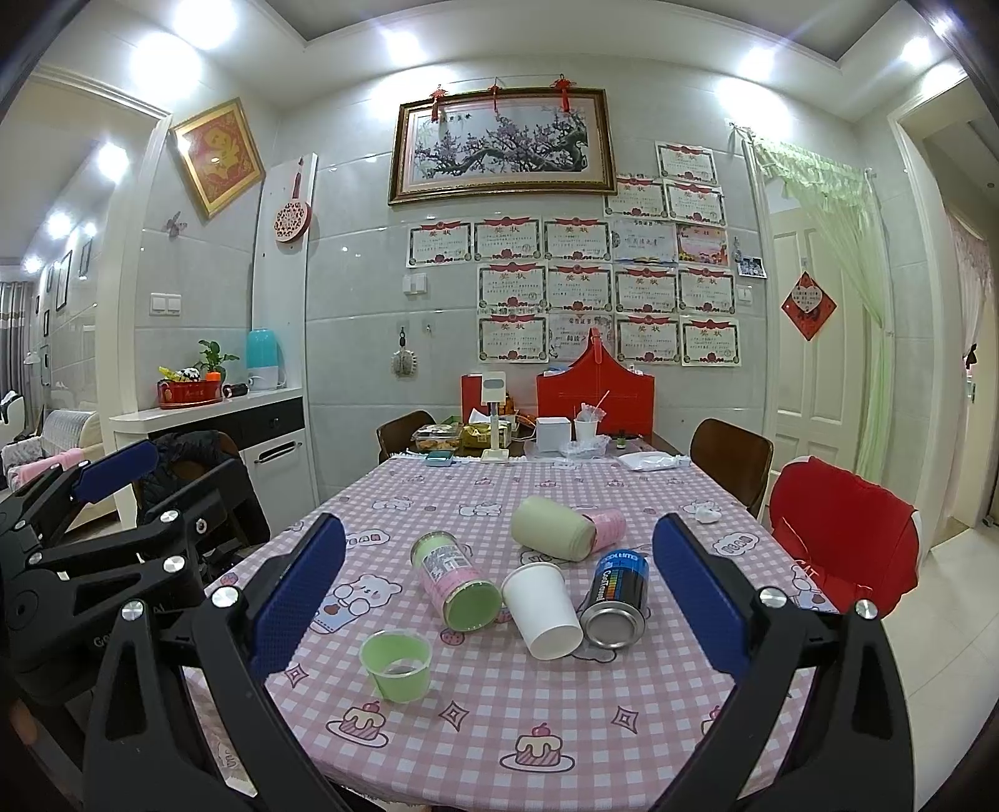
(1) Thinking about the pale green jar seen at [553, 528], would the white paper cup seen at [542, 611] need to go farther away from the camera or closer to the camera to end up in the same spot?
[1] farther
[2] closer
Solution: [1] farther
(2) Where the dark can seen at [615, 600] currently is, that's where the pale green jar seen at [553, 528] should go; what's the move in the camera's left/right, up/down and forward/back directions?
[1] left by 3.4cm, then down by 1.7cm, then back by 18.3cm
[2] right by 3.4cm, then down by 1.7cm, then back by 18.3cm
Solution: [2] right by 3.4cm, then down by 1.7cm, then back by 18.3cm
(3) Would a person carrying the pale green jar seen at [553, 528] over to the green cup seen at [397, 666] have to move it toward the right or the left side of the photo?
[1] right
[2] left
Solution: [2] left
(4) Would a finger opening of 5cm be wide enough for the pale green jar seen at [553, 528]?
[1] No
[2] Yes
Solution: [1] No
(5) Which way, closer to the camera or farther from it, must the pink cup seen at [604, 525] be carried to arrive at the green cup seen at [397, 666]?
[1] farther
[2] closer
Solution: [2] closer
